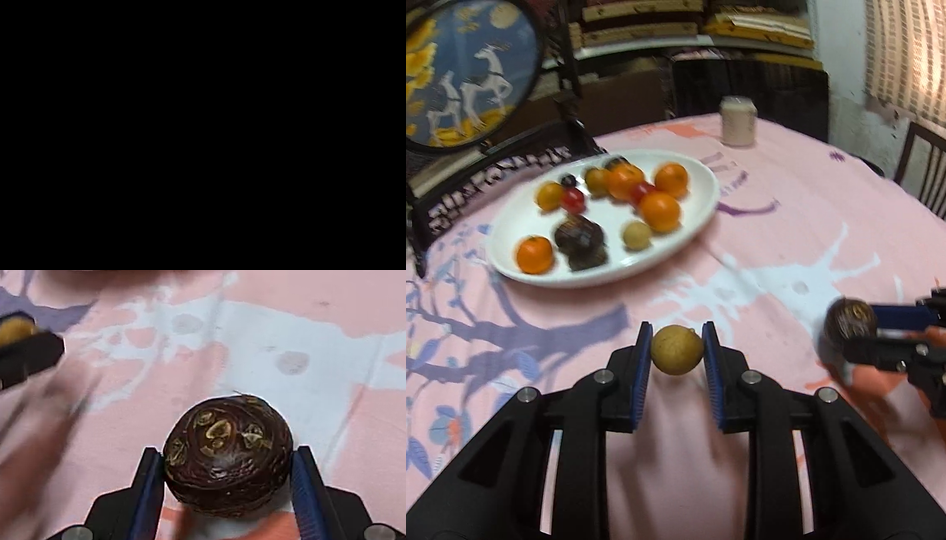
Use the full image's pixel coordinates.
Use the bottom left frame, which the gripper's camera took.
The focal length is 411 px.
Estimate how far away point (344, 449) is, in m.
0.14
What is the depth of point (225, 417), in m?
0.12
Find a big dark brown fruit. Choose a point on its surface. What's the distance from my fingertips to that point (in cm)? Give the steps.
Where the fingertips would meet: at (234, 468), depth ≈ 12.9 cm
Big dark brown fruit: at (228, 465), depth ≈ 11.2 cm
Ahead = object depth - fingertip depth = 11.2 - 12.9 = -1.7 cm
Right of the fingertips ≈ -0.2 cm
Down from the fingertips ≈ -0.6 cm
Total distance = √(ahead² + right² + down²) = √((-1.7)² + (-0.2)² + (-0.6)²) = 1.8 cm
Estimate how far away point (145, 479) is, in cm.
10.4
